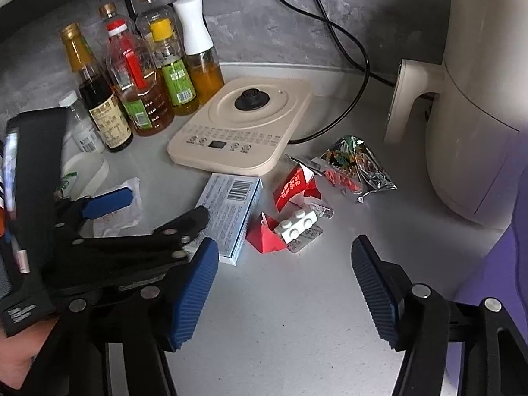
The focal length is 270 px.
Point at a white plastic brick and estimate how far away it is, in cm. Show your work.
Location: (300, 224)
Opposite edges: (280, 236), (314, 210)
Span in pixels = √((314 − 280)² + (236 − 210)²) = 43 px
True span ≈ 4.3 cm
Depth = focal length × true span ÷ span in pixels = 270 × 4.3 ÷ 43 = 27.0 cm
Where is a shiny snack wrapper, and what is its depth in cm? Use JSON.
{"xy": [353, 165], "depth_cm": 26.9}
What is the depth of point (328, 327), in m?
0.20
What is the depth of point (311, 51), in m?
0.42
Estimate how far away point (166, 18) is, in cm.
36.0
